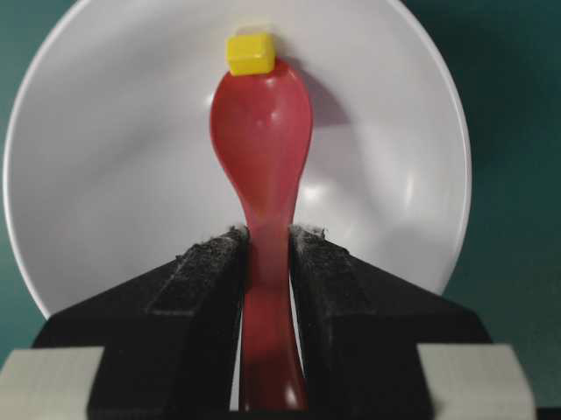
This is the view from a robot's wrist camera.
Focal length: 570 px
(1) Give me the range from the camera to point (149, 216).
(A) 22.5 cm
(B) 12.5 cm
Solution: A
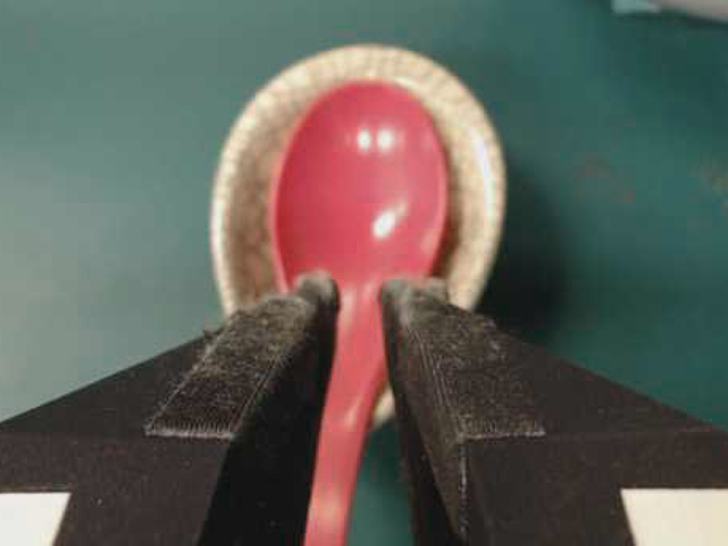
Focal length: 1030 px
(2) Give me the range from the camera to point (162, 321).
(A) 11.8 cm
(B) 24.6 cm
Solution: B
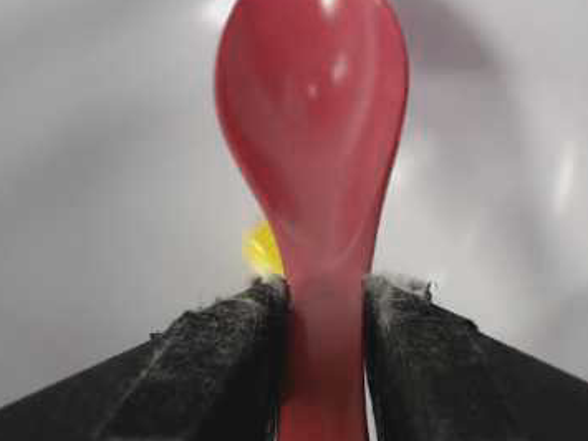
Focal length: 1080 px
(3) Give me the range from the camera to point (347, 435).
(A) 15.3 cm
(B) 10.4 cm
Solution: A
